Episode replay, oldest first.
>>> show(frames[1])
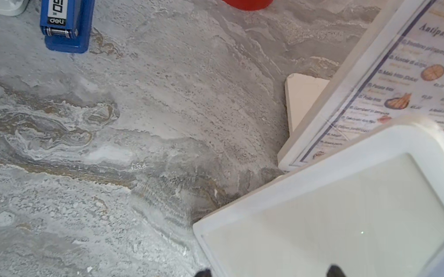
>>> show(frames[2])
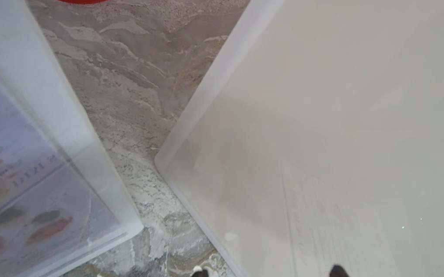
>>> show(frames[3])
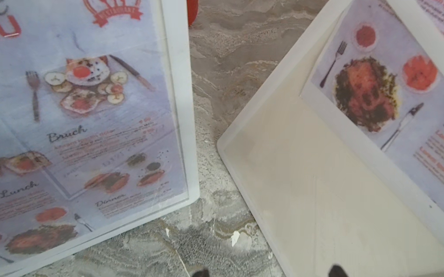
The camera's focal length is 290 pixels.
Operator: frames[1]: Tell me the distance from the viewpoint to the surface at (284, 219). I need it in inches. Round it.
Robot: Its depth is about 6 inches.
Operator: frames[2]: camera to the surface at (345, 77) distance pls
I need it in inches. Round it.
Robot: 4 inches or so.
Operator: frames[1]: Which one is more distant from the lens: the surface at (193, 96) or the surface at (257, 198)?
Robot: It would be the surface at (193, 96).
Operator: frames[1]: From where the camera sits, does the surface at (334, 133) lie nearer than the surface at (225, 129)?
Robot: yep
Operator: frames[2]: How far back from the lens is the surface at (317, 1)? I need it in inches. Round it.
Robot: Depth: 3 inches.
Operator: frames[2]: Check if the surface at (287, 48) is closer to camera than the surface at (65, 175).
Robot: yep
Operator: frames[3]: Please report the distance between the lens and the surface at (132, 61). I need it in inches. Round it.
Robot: Maybe 6 inches.
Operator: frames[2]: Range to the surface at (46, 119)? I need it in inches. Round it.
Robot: Approximately 4 inches.
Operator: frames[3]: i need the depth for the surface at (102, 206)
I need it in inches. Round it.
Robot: 9 inches, roughly.
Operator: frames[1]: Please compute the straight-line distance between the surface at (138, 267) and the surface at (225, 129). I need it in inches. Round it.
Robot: Best guess: 5 inches.
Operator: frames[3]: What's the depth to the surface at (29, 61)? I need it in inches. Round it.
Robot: Around 5 inches.
